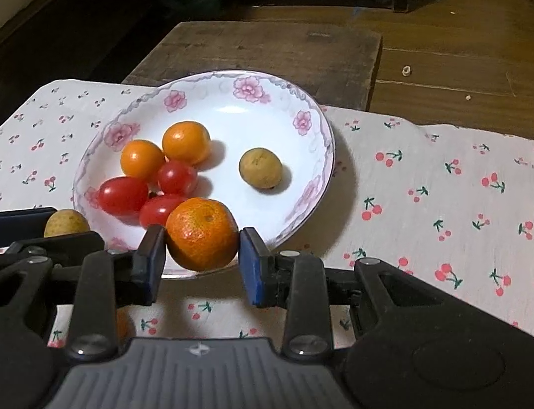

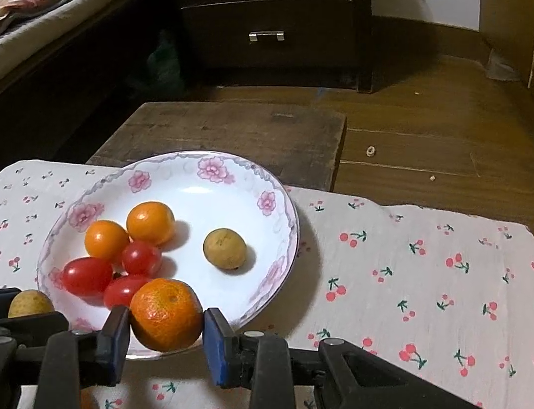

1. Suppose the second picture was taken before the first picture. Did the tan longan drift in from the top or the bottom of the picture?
the bottom
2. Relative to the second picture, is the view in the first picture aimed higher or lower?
lower
